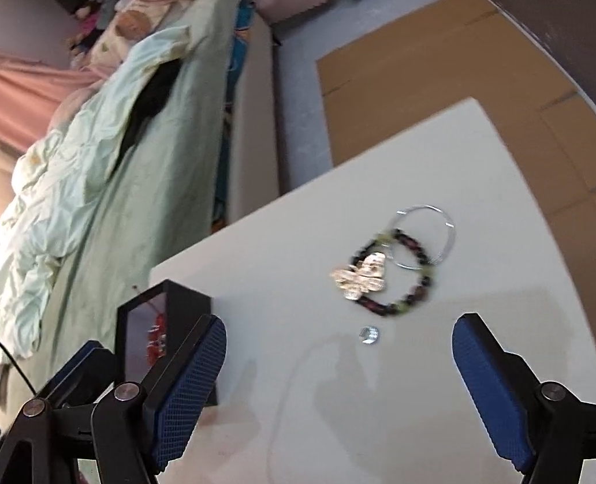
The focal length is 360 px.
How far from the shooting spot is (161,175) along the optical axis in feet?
1.96

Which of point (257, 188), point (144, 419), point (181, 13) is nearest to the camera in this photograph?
point (144, 419)

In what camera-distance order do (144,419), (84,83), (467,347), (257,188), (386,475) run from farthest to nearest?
(84,83) → (257,188) → (386,475) → (467,347) → (144,419)

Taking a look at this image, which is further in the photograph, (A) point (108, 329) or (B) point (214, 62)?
(B) point (214, 62)

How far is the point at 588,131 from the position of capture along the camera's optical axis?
0.55 m

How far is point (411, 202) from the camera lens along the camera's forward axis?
26.1cm

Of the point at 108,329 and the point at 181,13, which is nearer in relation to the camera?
the point at 108,329

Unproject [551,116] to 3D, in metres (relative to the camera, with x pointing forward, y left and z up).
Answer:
(0.614, -0.563, 0.281)

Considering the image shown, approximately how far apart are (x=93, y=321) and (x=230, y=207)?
349 millimetres

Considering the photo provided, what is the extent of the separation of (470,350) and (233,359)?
26.2 cm

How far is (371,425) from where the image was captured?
21.5cm

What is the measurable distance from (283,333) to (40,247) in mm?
856

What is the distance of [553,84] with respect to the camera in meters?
0.63

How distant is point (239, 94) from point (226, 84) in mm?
49

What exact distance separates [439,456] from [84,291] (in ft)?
2.20

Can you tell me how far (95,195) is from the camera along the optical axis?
75.5 cm

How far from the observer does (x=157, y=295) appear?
1.125ft

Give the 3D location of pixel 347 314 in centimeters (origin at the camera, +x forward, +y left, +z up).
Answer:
(26.1, -3.6, -5.4)

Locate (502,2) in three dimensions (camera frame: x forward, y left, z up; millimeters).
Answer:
(759, -599, 726)

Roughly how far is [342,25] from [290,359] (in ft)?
4.64

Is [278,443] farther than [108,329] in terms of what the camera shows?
No

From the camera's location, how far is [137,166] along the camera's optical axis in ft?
2.26

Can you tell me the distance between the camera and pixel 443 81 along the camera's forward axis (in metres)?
0.84
